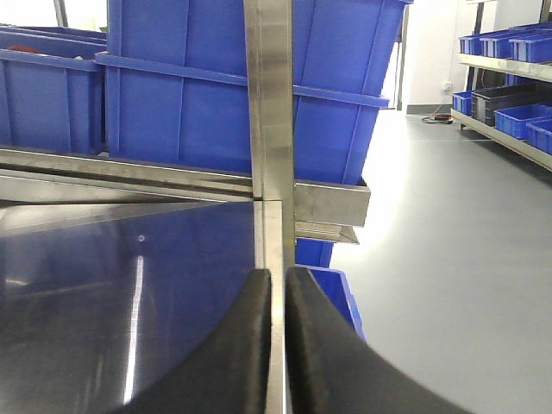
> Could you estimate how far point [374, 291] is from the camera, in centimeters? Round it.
about 179cm
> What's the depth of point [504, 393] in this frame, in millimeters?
about 1263mm
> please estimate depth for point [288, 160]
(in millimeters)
about 637mm
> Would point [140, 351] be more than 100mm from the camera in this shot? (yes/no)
yes
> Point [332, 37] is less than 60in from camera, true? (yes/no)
yes
